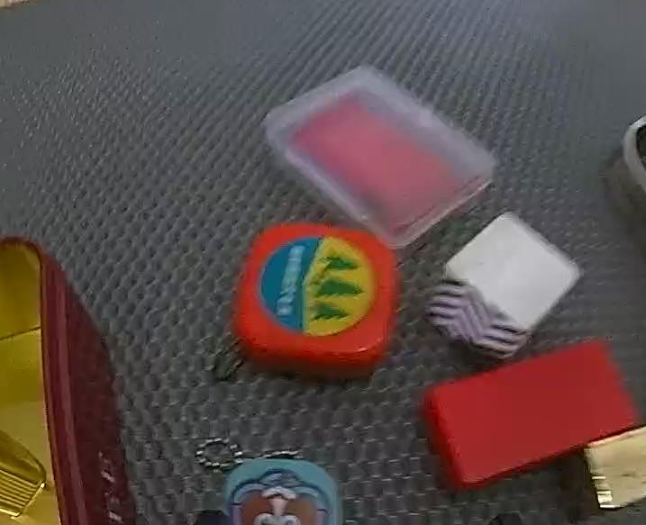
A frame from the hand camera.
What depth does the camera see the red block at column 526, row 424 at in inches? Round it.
Estimated at 6 in.
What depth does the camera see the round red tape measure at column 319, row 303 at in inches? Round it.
Estimated at 6 in.
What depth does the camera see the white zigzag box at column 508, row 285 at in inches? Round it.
Estimated at 6 in.
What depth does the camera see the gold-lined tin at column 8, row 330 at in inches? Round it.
Estimated at 6 in.
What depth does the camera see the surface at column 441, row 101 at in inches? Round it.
Estimated at 9 in.
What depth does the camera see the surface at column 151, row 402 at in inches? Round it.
Estimated at 6 in.
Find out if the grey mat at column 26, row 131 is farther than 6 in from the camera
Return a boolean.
true
